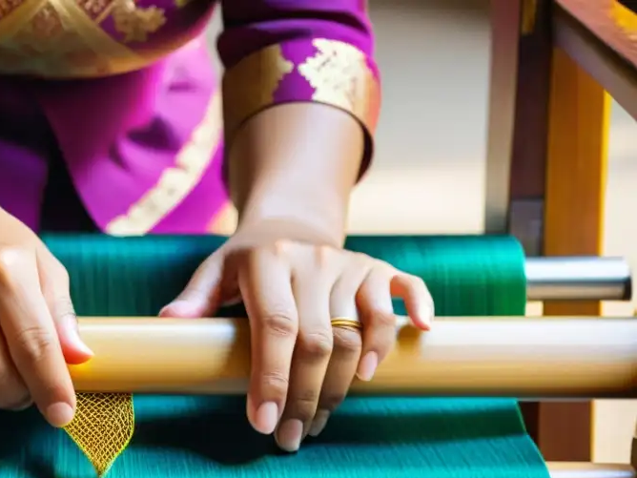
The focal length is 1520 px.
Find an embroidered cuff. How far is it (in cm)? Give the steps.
Pixel: (305, 83)
Edges: (223, 79), (380, 85)
Apparent size = sqrt((380 - 223)^2 + (85 - 79)^2) = 157 px
Physical size: about 10.5 cm
Depth = focal length * physical size / apparent size = 1520 * 10.5 / 157 = 101.7 cm
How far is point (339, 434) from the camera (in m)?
0.914
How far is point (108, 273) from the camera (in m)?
0.969
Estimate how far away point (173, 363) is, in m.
0.840
